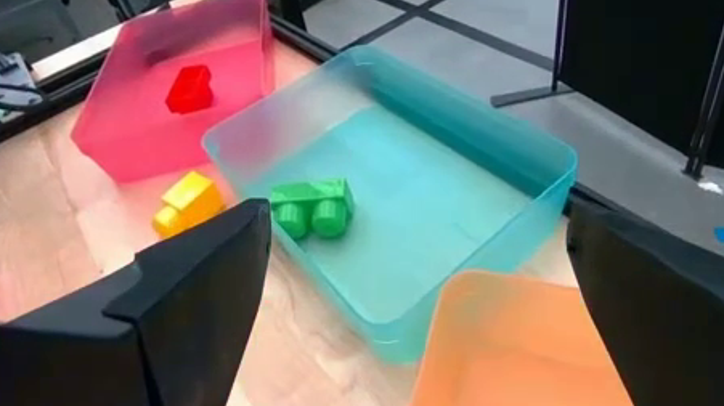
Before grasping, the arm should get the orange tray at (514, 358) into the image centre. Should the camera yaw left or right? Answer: right
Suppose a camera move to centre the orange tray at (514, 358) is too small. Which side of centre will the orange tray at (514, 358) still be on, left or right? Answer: right
